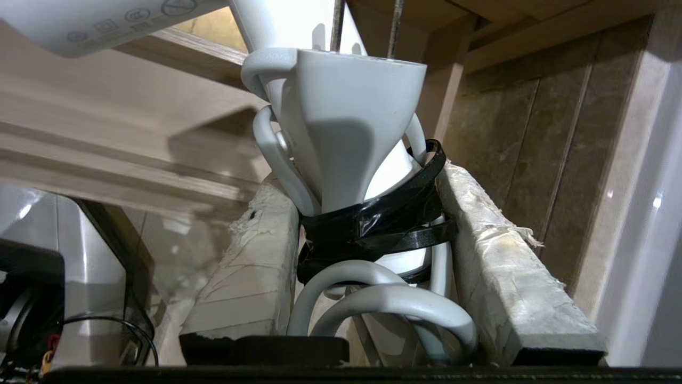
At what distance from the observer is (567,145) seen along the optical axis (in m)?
0.469

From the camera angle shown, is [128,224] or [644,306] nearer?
[644,306]

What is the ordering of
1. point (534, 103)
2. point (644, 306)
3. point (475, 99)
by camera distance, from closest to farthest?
1. point (644, 306)
2. point (534, 103)
3. point (475, 99)

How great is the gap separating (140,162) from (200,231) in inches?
13.04

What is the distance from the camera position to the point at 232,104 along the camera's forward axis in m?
0.573

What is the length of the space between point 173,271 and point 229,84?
48.6cm

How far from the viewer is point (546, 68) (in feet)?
1.745

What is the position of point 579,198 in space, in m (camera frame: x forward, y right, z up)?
(0.436, 0.306, -0.009)

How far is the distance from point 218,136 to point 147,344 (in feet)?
1.345

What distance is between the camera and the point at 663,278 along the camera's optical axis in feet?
1.363

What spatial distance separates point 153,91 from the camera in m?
0.537

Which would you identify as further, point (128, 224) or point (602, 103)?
point (128, 224)

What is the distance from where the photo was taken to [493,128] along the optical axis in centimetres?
61.9

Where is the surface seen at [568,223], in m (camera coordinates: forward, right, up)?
(0.443, 0.297, -0.042)

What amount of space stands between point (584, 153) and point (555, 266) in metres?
0.152

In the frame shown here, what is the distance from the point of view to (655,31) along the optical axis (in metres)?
0.401

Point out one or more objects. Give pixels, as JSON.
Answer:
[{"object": "white cord", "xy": [383, 304]}]

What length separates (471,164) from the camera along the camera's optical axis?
653 mm
